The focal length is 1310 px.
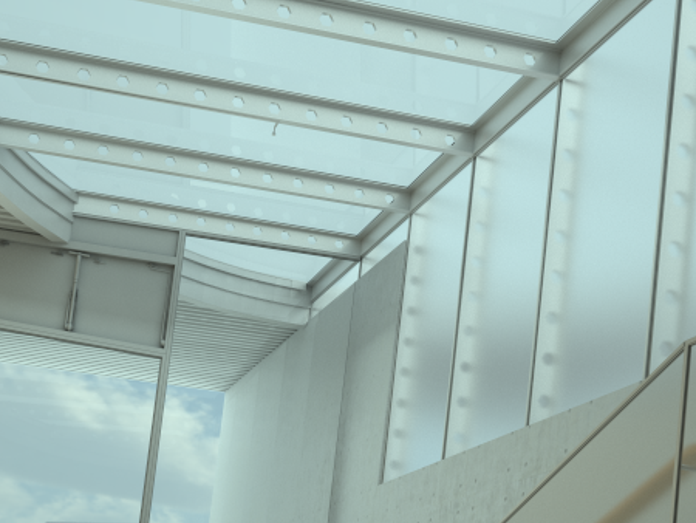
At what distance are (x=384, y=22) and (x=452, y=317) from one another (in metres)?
2.67

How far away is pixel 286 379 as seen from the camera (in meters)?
14.1

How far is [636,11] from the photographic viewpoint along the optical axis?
885cm

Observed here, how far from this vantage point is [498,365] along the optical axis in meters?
9.90

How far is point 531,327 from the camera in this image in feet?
31.0

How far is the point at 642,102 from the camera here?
8.46 meters

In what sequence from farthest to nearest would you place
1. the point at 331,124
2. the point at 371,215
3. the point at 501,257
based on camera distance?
1. the point at 371,215
2. the point at 331,124
3. the point at 501,257

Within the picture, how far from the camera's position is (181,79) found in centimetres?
1095

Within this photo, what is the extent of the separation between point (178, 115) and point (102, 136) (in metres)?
0.97

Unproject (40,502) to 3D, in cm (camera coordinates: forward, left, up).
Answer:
(1301, 306, -238)

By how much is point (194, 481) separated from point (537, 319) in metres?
5.39

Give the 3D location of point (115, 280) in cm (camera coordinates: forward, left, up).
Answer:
(1390, 239, -23)

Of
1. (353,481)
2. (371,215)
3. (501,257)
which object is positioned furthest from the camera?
(371,215)

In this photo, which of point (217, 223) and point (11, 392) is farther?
point (217, 223)

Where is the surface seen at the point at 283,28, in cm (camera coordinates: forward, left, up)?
(946, 42, 151)

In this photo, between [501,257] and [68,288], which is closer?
[501,257]

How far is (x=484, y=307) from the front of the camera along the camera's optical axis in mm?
10477

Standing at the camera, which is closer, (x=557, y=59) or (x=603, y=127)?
(x=603, y=127)

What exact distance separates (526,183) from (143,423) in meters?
5.30

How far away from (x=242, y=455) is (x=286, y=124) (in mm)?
4042

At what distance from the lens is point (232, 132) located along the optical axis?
12.0m

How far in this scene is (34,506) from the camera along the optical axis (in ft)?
42.6

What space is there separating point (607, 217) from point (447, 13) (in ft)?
6.44
